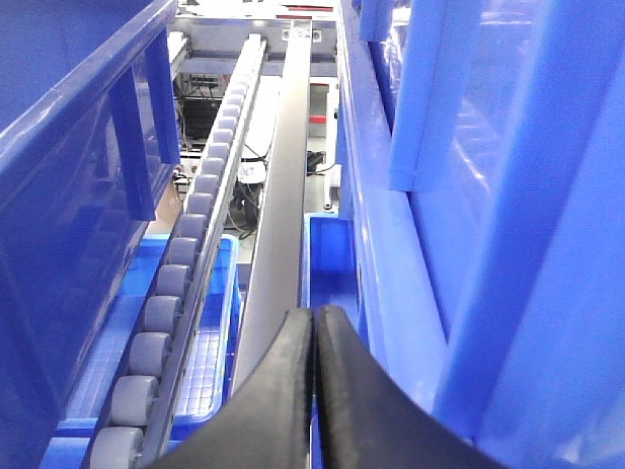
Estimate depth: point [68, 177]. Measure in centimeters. Depth: 28.4 centimeters.
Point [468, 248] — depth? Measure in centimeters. Around 15.7 centimeters.
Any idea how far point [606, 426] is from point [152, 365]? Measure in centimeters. It's about 32.1 centimeters.
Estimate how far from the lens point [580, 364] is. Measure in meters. 0.080 meters.
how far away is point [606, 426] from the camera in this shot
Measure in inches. That's 3.8 inches.
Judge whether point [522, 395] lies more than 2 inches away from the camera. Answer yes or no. Yes
